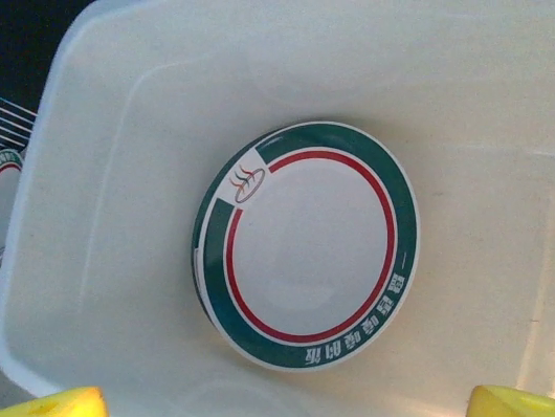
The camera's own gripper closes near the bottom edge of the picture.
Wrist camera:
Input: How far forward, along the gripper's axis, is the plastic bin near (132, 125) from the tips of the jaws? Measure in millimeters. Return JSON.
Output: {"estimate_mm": 238}
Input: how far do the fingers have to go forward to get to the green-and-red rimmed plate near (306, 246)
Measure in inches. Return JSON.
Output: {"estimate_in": 8.5}
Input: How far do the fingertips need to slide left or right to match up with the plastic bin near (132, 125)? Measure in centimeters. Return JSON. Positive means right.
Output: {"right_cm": -10.9}
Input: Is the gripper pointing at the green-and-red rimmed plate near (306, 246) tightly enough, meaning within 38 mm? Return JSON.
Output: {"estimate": false}
